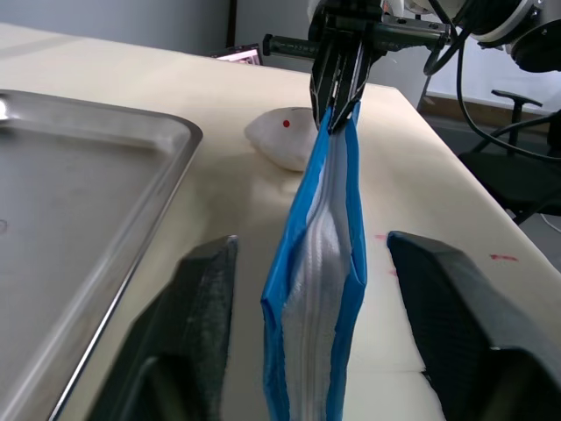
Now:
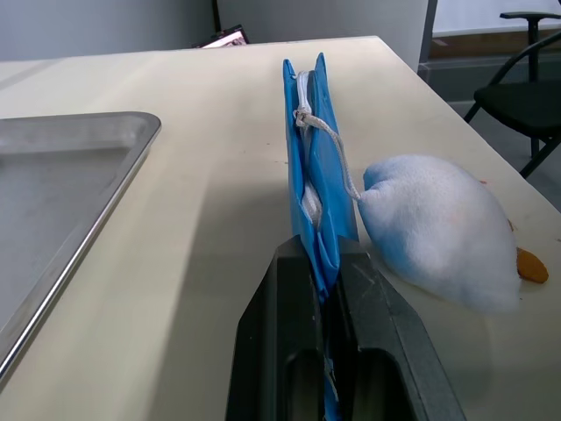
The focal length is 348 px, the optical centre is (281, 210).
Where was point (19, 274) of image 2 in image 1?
[50, 272]
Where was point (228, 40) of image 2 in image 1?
[244, 56]
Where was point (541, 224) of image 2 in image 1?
out of view
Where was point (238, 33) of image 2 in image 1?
[254, 51]
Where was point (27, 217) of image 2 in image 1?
[54, 207]
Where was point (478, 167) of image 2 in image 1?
[505, 241]
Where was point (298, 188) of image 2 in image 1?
on the gripper
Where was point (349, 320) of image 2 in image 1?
on the gripper
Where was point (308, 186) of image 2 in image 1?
on the gripper
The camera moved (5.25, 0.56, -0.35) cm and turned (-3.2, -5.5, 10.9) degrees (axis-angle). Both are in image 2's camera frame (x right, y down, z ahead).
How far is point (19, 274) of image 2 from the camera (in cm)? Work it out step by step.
In image 1: (50, 272)
Lens distortion: small
With the camera's turn undone = (50, 272) rotated by (3.2, 5.5, -10.9) degrees = (110, 286)
Parallax in x = 110 - 19 = 91 px
Pixels from centre = 110 - 281 = -171 px
Depth = (focal length × move right - pixels from centre × move ahead) / parallax = (348 × 5.25 - (-171) × (-0.35)) / 91 = (1827 - 59.85) / 91 = 1767.15 / 91 = 19.4 cm
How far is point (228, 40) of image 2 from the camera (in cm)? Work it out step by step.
In image 1: (244, 56)
Lens distortion: small
With the camera's turn undone = (244, 56) rotated by (3.2, 5.5, -10.9) degrees = (246, 41)
Parallax in x = 246 - 228 = 18 px
Pixels from centre = 246 - 281 = -35 px
Depth = (focal length × move right - pixels from centre × move ahead) / parallax = (348 × 5.25 - (-35) × (-0.35)) / 18 = (1827 - 12.25) / 18 = 1814.75 / 18 = 100.8 cm
